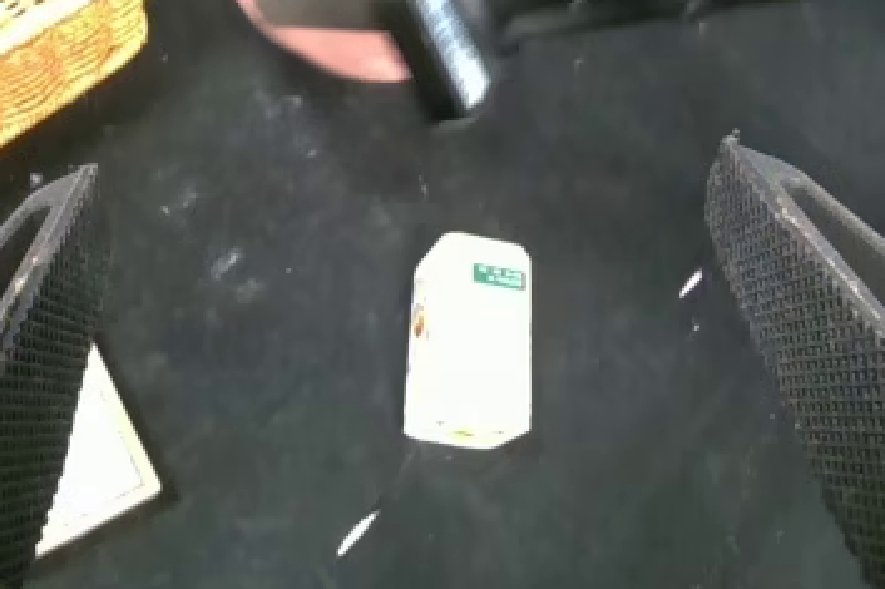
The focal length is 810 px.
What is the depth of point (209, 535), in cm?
30.6
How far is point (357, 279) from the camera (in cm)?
36.8
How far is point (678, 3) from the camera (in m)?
0.209
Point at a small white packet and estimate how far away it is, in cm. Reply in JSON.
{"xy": [470, 344], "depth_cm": 32.3}
